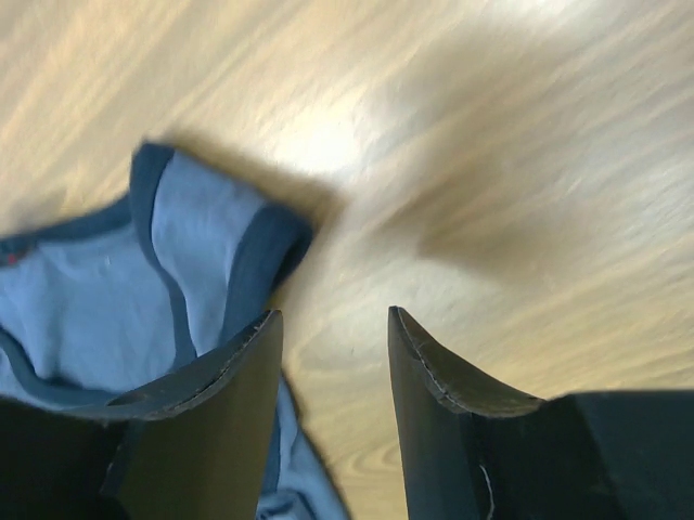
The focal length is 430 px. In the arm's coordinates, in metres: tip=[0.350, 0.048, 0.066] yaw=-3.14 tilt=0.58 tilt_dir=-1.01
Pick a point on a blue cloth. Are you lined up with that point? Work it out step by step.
Blue cloth: at (124, 291)
Spot straight below the gripper: (367, 275)
Error right in the image ≈ -0.140 m
Error up in the image ≈ -0.029 m
Image right, in the arm's axes = (cos(yaw), sin(yaw)) = (cos(-3.14), sin(-3.14)) = (-1.000, -0.002)
Image up, in the arm's axes = (-sin(yaw), cos(yaw)) = (0.002, -1.000)
Move = error right × image right + error up × image up = -0.140 × (-1.000, -0.002) + (-0.029) × (0.002, -1.000) = (0.140, 0.029) m
New position = tip + move = (0.350, 0.048) + (0.140, 0.029) = (0.490, 0.077) m
Distance to move = √(0.140² + 0.029²) = 0.143 m
Lined up (within 0.02 m)? 0.143 ≥ 0.02, so no
